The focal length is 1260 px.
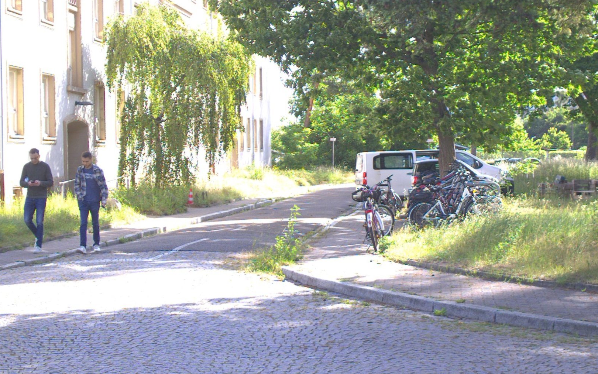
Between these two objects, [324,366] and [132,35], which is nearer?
[324,366]

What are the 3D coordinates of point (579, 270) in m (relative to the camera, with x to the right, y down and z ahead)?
(3.25, 0.96, 14.72)

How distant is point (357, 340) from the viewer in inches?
430

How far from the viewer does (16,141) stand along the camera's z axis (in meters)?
34.2

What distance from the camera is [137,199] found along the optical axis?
36.5 m

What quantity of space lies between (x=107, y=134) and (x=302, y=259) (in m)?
26.0

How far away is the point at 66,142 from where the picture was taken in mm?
38584

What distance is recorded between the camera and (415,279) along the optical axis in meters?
15.5

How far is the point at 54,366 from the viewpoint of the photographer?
31.1 feet

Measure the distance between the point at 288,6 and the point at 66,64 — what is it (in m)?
10.1

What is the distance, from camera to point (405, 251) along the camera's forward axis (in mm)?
19108

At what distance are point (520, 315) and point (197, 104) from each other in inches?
1220

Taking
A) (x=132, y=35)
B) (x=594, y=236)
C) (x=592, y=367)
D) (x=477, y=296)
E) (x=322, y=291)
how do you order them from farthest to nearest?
(x=132, y=35)
(x=594, y=236)
(x=322, y=291)
(x=477, y=296)
(x=592, y=367)

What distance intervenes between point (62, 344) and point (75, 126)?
29.6m

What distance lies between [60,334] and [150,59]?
31420 mm

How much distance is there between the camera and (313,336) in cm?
1104

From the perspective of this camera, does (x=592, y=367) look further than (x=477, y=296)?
No

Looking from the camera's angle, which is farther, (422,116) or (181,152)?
(181,152)

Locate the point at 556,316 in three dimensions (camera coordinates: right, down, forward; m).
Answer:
(2.46, 1.23, 12.14)

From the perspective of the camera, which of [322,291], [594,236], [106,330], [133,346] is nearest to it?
[133,346]

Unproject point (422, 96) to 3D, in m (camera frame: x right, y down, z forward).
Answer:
(3.17, -2.31, 32.49)

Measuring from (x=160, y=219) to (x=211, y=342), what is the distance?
23.4 metres

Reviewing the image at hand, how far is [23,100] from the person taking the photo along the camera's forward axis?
3560cm
